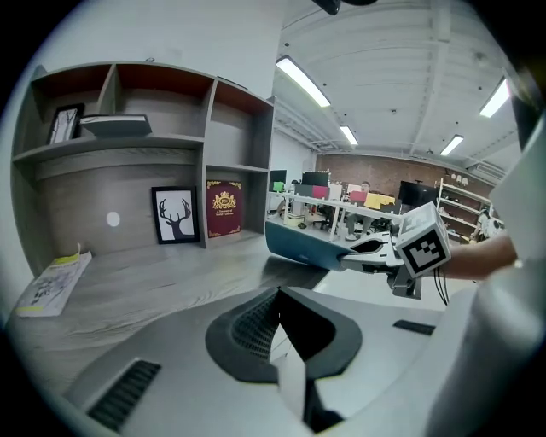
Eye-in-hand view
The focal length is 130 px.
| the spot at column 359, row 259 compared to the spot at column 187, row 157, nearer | the spot at column 359, row 259 |
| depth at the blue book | 0.28m |
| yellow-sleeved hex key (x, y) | not visible |
